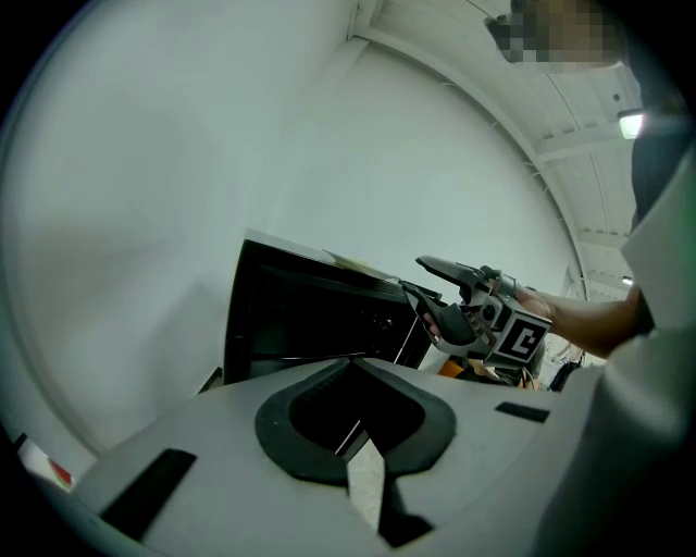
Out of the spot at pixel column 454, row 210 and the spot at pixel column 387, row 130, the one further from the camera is the spot at pixel column 454, row 210.
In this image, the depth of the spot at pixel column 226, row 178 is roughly 20.1 inches.
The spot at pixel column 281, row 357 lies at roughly 9.5 inches from the camera.
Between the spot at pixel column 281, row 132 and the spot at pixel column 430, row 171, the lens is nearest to the spot at pixel column 281, row 132.
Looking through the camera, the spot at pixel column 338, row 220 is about 35.5 inches away.
